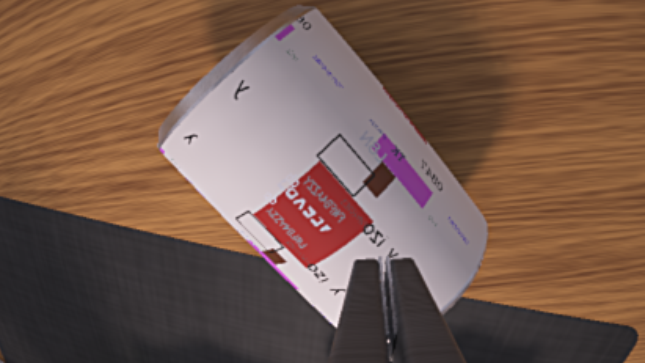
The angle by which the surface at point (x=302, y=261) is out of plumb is 75 deg.
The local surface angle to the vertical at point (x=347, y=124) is 41 deg.
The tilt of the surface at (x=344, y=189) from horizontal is 27 deg.
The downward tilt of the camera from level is 61 deg.
